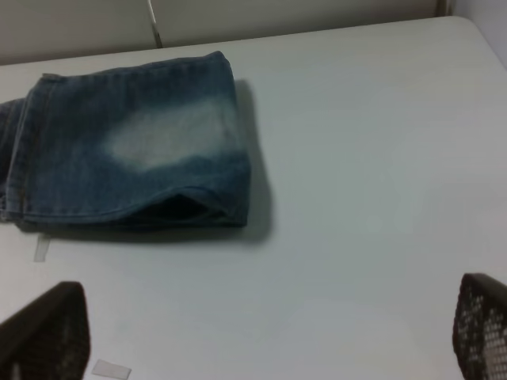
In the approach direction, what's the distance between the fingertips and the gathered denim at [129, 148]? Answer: 15.0 inches
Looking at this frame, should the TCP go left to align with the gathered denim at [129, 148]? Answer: Yes
